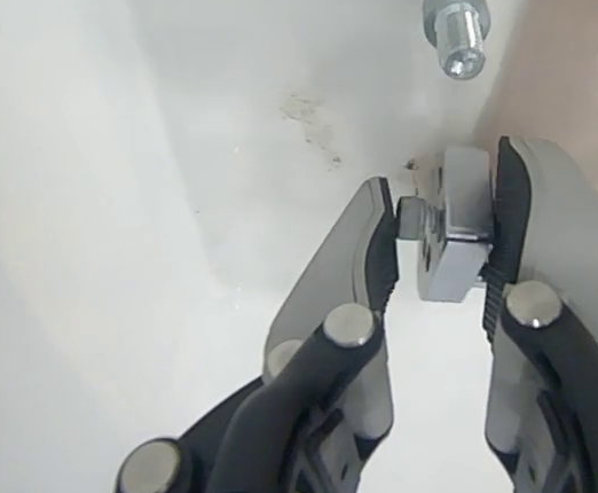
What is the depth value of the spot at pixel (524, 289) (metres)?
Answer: 0.087 m
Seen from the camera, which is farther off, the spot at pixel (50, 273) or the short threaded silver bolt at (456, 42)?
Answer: The spot at pixel (50, 273)
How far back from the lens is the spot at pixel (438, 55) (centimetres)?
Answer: 10.0 cm
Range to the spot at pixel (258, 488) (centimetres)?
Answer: 7.1 cm
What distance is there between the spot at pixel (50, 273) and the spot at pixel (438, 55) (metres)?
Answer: 0.126 m
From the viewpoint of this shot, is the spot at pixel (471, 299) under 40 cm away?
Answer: Yes
